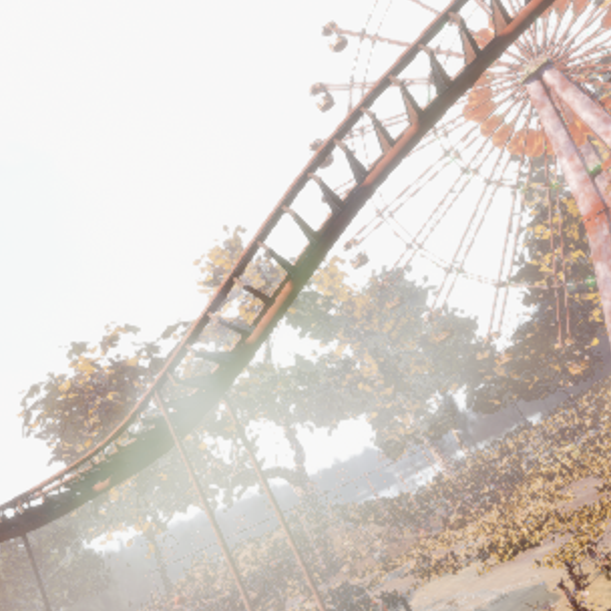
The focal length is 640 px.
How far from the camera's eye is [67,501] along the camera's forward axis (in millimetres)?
19410

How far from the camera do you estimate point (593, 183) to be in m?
51.5

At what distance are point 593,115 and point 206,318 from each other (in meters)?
44.5

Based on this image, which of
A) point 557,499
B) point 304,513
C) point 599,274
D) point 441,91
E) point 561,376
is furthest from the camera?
point 561,376

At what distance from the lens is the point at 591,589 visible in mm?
21260

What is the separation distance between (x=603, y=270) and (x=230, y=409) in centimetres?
4024

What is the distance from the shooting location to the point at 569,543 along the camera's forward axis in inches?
1088

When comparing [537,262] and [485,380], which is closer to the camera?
[537,262]

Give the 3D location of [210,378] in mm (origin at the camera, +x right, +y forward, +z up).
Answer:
(-2512, 15910, -1878)

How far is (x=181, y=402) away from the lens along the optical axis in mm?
15972

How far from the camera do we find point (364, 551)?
177 feet

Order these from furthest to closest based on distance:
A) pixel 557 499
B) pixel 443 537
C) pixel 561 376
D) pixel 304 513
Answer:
pixel 561 376 → pixel 304 513 → pixel 443 537 → pixel 557 499

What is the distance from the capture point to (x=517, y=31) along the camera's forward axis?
625 inches

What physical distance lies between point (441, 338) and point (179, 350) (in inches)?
1905

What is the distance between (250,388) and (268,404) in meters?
4.11

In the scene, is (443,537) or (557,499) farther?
(443,537)

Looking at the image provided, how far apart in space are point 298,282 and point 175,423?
5094mm

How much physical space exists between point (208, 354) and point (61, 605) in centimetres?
7352

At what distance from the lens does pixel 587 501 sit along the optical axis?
122 ft

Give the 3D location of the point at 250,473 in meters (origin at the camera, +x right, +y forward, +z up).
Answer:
(-5.70, 60.35, -16.04)

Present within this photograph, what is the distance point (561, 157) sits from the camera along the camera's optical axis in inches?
2065

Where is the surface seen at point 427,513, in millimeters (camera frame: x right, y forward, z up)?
(10377, 61818, -19346)
